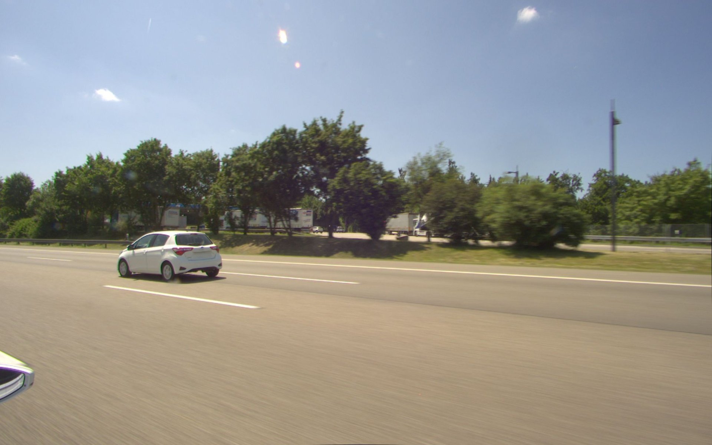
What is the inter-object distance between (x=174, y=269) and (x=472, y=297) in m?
8.33

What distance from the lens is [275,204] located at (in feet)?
101

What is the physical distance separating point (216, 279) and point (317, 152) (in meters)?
19.7

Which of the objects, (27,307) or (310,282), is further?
(310,282)

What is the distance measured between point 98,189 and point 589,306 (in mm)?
56418

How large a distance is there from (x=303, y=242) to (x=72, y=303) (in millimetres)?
22428

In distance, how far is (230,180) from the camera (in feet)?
118

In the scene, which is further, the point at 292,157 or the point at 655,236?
the point at 655,236

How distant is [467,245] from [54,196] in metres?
57.7

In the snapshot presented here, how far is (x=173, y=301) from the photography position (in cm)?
773

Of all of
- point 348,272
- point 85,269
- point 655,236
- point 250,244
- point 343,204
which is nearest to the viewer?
point 348,272

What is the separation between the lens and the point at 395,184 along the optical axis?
84.0 feet

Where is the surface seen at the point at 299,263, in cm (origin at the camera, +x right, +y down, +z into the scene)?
(-252, 147, 1620)

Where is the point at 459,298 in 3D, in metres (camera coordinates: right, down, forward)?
(2.25, 1.46, 7.96)

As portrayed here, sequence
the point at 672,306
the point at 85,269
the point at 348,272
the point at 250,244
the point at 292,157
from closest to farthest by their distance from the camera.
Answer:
1. the point at 672,306
2. the point at 348,272
3. the point at 85,269
4. the point at 292,157
5. the point at 250,244

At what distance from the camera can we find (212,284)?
1020cm

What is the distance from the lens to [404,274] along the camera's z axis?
1212 centimetres

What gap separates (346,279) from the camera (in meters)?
11.1

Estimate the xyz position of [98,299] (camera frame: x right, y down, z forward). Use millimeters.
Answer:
(-5750, 1492, 8109)

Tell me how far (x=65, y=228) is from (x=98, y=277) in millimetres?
54000

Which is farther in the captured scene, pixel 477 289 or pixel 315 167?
pixel 315 167

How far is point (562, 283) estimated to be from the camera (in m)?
10.1

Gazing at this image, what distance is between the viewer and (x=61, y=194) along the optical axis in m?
50.5
